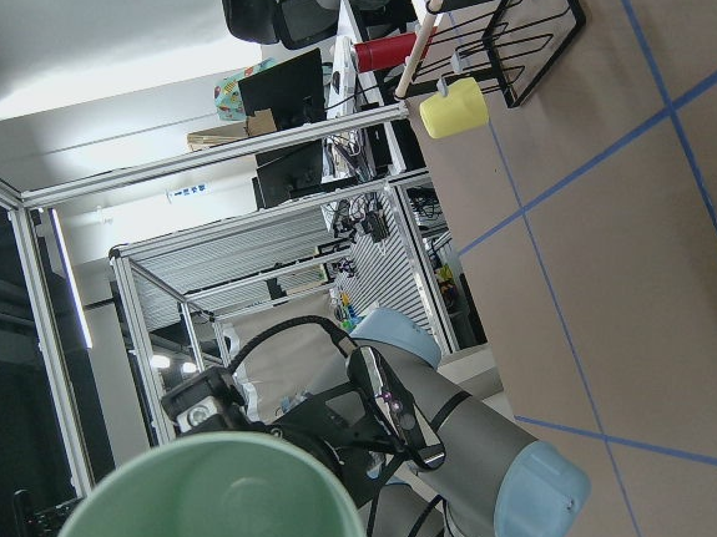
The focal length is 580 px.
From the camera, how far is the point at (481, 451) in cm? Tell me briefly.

The depth is 41.9 cm.

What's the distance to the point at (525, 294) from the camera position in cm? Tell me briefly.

Roughly 108.4 cm from the viewpoint.

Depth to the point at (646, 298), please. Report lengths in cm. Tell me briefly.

I'd say 73.2 cm.

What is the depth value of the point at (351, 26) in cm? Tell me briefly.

The point at (351, 26) sits about 222.0 cm away.

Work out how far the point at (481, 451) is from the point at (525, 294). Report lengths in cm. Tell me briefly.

About 70.8 cm, straight-line.

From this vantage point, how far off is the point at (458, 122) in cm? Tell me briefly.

Roughly 83.2 cm from the viewpoint.

